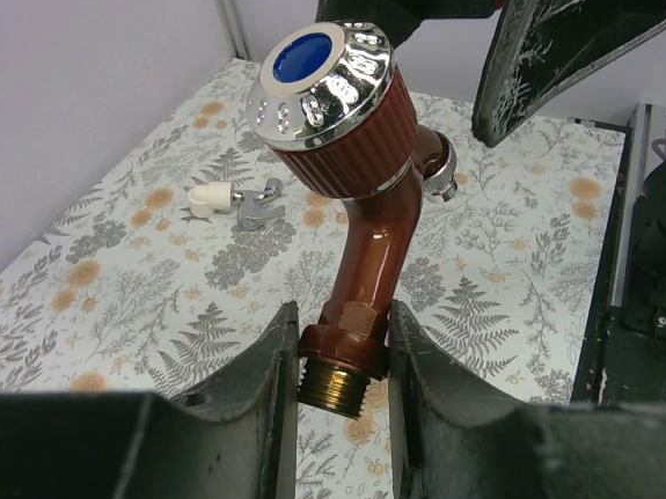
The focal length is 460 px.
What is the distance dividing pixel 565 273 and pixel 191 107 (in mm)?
660

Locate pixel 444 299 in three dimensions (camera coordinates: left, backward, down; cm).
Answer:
(-12.7, -51.2, 5.7)

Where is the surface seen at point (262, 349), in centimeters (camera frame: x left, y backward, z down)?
(1.6, -10.3, 2.2)

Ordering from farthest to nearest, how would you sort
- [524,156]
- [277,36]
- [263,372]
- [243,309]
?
[277,36]
[524,156]
[243,309]
[263,372]

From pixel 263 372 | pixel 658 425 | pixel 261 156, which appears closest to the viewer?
pixel 658 425

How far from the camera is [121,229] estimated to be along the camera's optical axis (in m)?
0.65

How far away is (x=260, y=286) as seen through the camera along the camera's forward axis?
556 millimetres

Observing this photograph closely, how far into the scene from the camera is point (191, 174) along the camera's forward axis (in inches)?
27.58

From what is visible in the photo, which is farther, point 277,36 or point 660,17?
point 277,36

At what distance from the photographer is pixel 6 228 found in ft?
2.05

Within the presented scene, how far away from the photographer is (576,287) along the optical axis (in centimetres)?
49.8

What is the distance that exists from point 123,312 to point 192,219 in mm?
155

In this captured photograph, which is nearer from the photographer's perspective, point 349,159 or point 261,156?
point 349,159

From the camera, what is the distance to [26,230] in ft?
2.13

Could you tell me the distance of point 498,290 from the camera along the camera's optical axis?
20.06 inches

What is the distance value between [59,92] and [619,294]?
75.7 cm

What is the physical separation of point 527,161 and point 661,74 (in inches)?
9.50

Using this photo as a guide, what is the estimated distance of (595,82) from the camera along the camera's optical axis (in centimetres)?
67.9

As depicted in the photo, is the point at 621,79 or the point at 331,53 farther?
the point at 621,79

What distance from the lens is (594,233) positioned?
21.24 inches

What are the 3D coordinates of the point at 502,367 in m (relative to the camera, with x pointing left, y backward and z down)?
(-0.173, -0.455, 0.121)

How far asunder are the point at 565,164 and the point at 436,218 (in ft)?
0.68

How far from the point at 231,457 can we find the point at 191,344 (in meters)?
0.50
